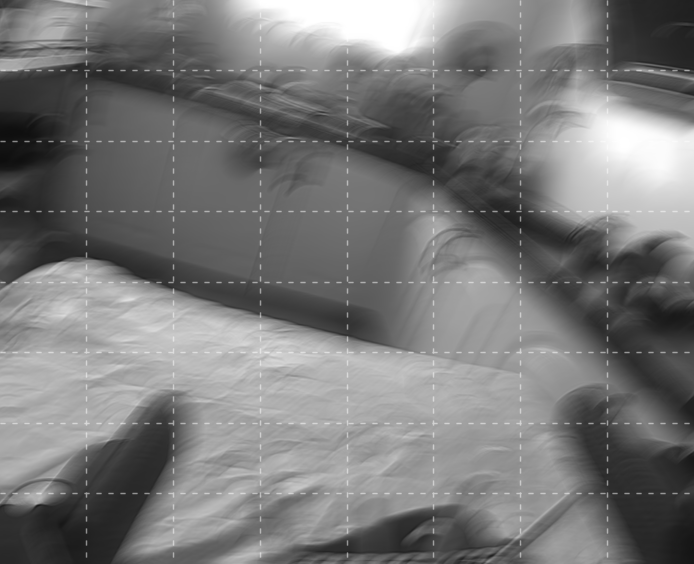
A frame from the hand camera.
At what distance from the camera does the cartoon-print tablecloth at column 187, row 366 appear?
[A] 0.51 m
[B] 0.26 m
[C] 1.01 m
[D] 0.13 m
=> [A] 0.51 m
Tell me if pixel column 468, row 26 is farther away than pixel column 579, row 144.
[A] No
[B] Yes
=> [B] Yes
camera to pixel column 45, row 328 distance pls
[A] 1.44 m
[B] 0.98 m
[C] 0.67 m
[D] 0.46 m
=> [D] 0.46 m
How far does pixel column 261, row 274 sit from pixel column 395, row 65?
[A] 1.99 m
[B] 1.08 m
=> [B] 1.08 m
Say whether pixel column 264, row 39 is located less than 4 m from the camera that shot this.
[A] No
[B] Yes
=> [B] Yes
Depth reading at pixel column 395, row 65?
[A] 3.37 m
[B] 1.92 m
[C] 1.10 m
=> [B] 1.92 m
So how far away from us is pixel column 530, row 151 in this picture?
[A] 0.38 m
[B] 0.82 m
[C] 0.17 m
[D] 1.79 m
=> [D] 1.79 m
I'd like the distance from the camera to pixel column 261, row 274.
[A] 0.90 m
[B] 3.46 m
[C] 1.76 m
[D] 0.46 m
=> [C] 1.76 m
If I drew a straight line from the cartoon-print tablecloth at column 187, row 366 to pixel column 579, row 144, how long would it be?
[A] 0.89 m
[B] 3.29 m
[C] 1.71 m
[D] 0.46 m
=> [C] 1.71 m
